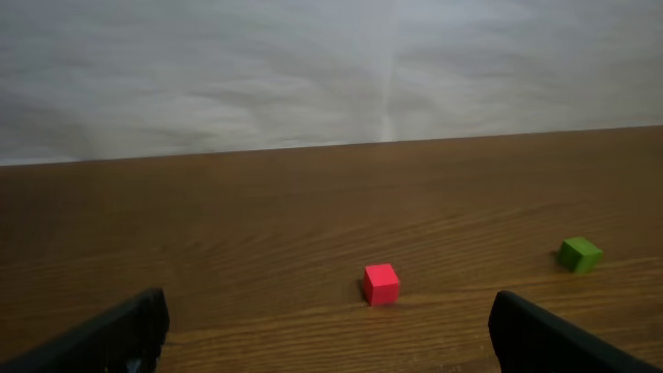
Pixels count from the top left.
- Relative to the gripper in the camera image, which side does the pink-red cube at pixel column 381, row 283 occupy, right or left?
= right
- Does nudging the pink-red cube at pixel column 381, row 283 on its left side, as the camera sees it, move it farther or closer, relative to the green cube at pixel column 580, row 254?
= closer
